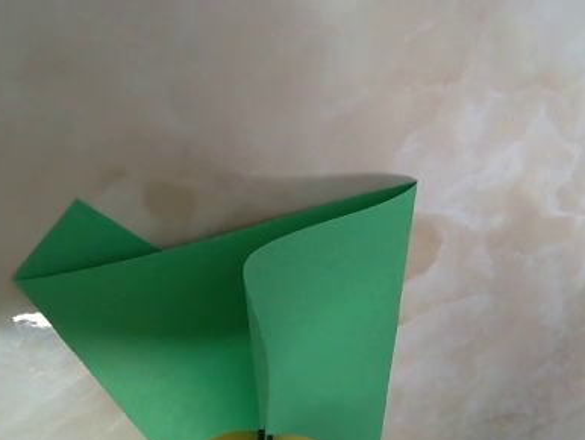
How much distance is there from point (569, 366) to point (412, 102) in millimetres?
151

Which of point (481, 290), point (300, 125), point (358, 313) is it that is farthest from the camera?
point (481, 290)

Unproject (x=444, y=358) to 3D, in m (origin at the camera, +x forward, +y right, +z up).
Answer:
(0.168, 0.043, -0.039)

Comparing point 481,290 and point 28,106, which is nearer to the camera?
point 28,106

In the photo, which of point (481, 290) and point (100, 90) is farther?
point (481, 290)

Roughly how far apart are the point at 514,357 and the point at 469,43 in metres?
0.12

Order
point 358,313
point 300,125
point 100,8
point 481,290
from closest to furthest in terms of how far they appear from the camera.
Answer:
1. point 100,8
2. point 300,125
3. point 358,313
4. point 481,290

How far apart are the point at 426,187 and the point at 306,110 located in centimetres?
3.9

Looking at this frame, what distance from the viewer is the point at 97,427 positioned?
0.11 m

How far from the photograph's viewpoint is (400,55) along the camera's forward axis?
0.353ft

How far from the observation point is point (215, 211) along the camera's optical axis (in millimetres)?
102

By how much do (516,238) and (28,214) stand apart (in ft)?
0.40

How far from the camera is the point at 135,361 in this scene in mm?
105

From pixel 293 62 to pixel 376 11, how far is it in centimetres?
1.7

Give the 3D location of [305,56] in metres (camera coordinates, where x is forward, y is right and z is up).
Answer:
(0.097, 0.002, 0.026)

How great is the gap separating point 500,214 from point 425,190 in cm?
3.1

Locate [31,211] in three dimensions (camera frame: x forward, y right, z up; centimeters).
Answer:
(8.4, -3.8, 0.1)

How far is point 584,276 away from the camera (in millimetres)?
190

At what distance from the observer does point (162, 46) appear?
3.29 inches

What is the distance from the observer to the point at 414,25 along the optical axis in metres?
0.11

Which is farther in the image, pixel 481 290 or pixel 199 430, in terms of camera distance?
pixel 481 290

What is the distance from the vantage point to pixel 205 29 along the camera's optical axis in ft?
0.28

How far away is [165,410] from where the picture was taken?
11.4 centimetres
